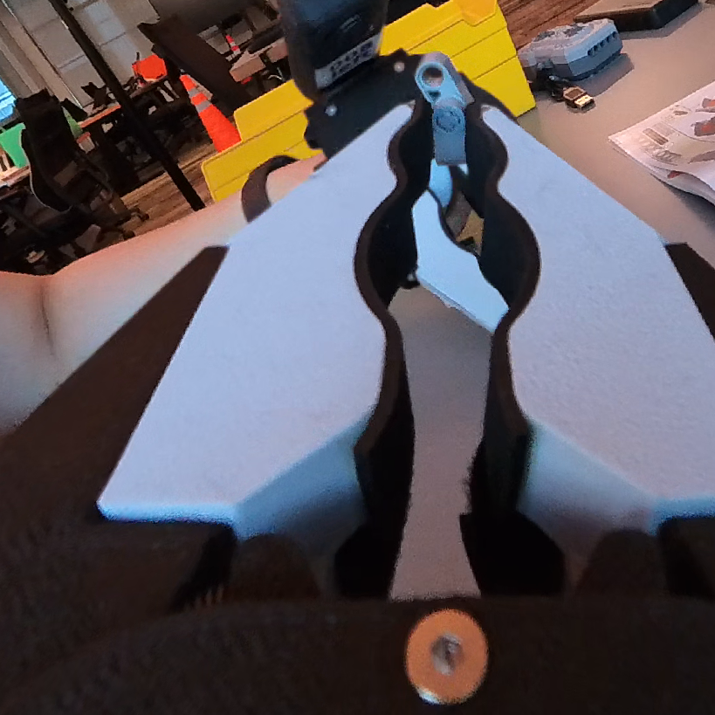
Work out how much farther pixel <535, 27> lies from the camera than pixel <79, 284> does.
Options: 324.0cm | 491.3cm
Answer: 324.0cm
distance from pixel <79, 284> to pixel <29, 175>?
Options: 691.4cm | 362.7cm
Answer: 362.7cm
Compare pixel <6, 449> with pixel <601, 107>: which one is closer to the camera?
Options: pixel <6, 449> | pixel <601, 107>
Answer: pixel <6, 449>
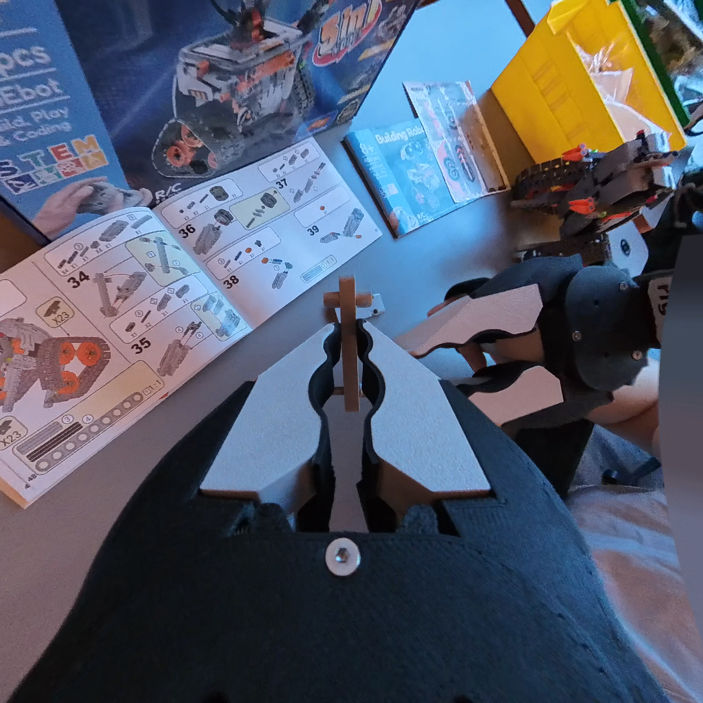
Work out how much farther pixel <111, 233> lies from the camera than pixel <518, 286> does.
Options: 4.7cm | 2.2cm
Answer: 4.7cm
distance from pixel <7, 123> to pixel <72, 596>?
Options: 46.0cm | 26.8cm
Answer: 26.8cm
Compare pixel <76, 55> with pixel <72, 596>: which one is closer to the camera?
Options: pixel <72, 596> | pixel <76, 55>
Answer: pixel <76, 55>
